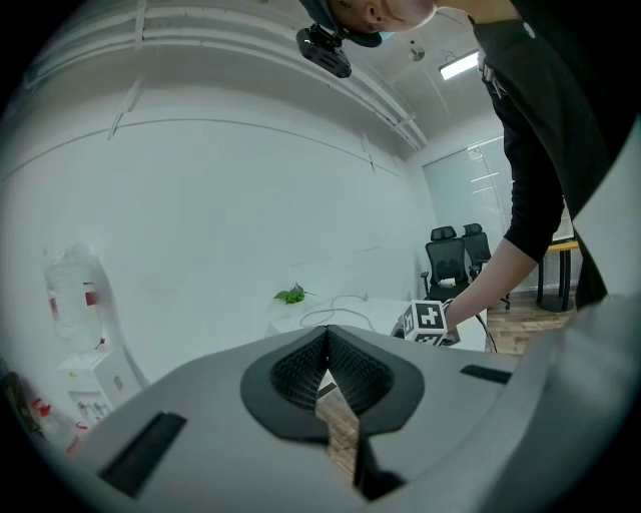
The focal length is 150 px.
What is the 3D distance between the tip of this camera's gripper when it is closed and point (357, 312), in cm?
74.8

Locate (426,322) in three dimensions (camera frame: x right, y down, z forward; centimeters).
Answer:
(18.2, 11.7, 22.3)

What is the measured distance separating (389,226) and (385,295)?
0.83m

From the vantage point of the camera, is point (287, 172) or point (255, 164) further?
point (287, 172)

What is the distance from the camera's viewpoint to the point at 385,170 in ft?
6.54

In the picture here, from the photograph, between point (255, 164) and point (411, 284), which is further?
point (411, 284)

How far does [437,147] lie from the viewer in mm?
2032

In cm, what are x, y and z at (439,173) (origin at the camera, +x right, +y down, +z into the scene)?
(213.1, -150.0, 215.9)

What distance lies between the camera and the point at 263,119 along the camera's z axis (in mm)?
986

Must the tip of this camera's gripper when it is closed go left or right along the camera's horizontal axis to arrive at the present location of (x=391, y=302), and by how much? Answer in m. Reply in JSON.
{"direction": "right", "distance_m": 0.394}

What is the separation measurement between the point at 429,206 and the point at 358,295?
236.9 centimetres

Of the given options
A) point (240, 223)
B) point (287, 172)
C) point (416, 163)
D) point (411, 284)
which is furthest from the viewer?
point (416, 163)

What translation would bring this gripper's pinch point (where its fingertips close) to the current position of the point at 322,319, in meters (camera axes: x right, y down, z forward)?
(-0.010, 0.290, 0.673)

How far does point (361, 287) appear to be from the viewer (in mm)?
1327

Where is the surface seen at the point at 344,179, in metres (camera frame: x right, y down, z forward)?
(0.217, -0.762, 1.414)

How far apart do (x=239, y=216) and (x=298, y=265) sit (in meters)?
0.48

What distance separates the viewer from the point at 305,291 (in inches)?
39.86

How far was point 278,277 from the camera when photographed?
91.8cm

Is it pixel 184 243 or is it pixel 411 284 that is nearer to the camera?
pixel 184 243

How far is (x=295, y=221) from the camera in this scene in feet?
3.43

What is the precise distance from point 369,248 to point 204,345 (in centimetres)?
149.0

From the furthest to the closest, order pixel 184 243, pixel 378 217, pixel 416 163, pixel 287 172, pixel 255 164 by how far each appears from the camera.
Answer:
pixel 416 163 → pixel 378 217 → pixel 287 172 → pixel 255 164 → pixel 184 243

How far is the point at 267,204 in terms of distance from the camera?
94.2cm

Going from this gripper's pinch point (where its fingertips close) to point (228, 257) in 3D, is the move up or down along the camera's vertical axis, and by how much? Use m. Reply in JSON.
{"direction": "up", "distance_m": 0.047}

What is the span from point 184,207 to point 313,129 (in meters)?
1.41

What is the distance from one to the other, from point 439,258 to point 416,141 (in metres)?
2.17

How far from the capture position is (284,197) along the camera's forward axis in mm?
1020
